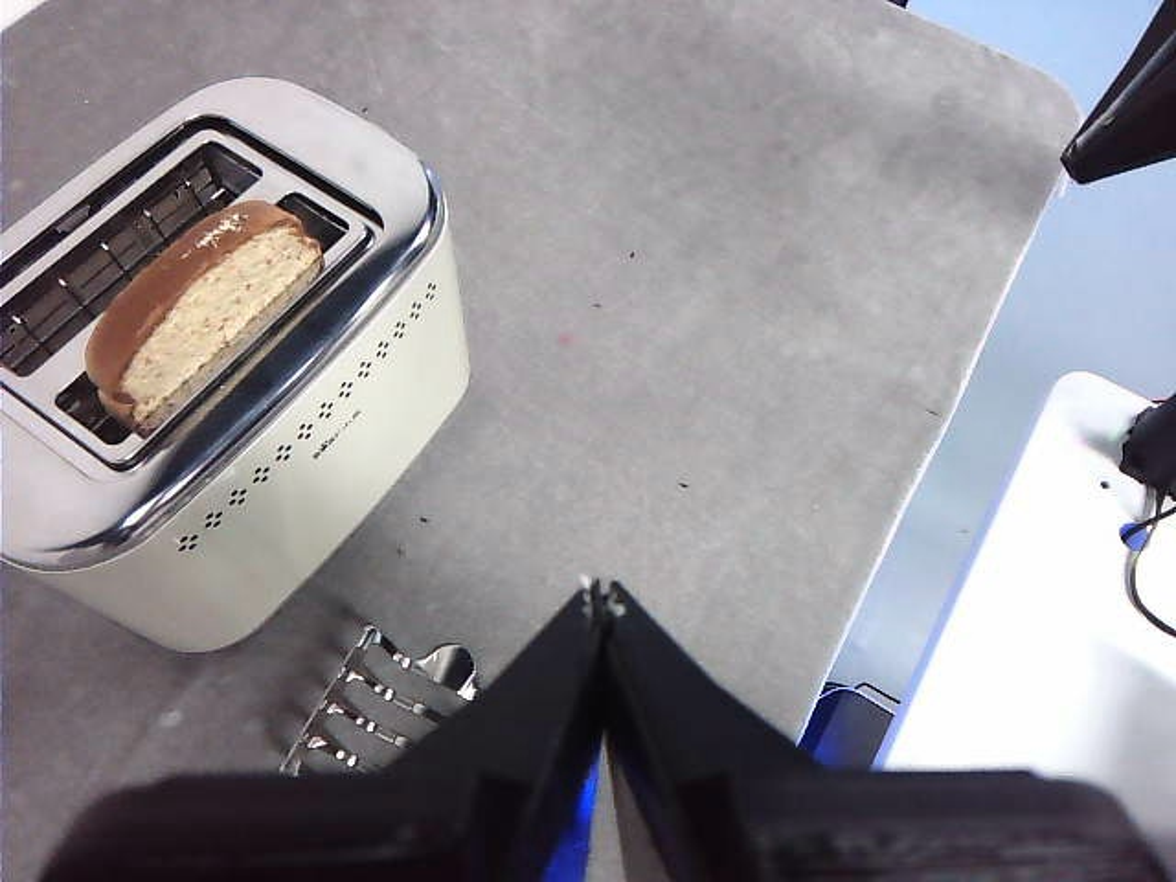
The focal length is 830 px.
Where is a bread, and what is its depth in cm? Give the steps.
Location: (226, 276)
Edge pixels: (99, 397), (293, 215)
Size in pixels = √((293 − 99)² + (397 − 215)²) = 266 px
True size ≈ 9.9 cm
Distance from the camera = focal length × true size ÷ size in pixels = 830 × 9.9 ÷ 266 = 30.9 cm
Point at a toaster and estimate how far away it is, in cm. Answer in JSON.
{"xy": [180, 531], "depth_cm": 34.7}
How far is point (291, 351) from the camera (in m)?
0.36
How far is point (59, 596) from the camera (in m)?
0.49
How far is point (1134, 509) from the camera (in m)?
0.55
